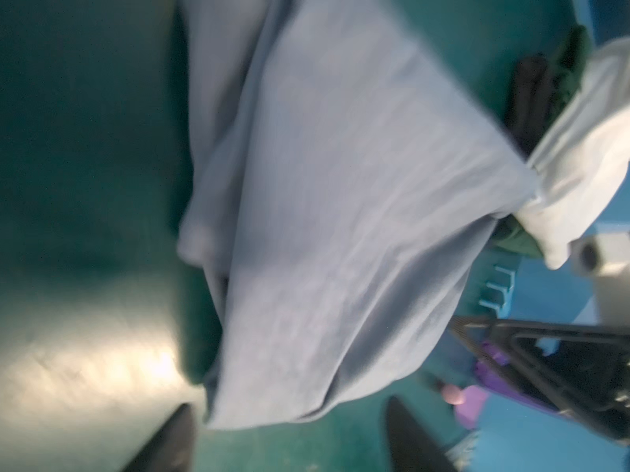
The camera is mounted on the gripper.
Under 26 centimeters from the camera, the spot at pixel (499, 420)?
Nope

Under 44 centimeters from the camera, the spot at pixel (508, 188)?
Yep

Under 20 centimeters from the camera, the spot at pixel (2, 414)?
Yep

